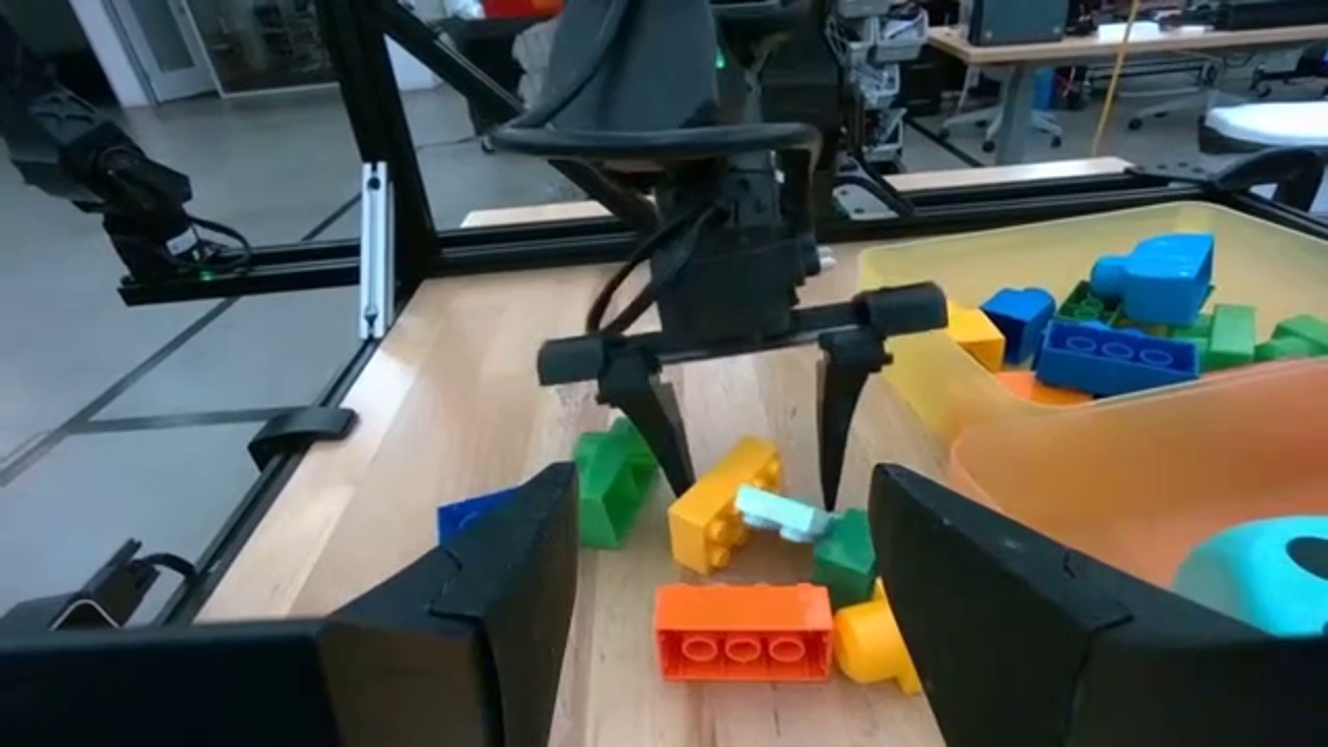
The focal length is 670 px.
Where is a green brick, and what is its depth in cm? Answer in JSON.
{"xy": [613, 488], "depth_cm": 31.3}
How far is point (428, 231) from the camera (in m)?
0.597
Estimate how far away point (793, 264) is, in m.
0.259
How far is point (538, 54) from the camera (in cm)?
239.2
